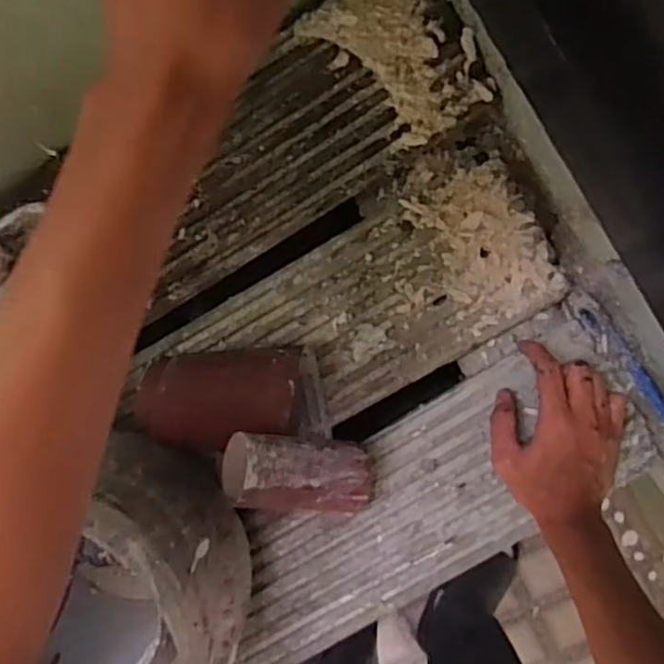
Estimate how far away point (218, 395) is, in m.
0.523
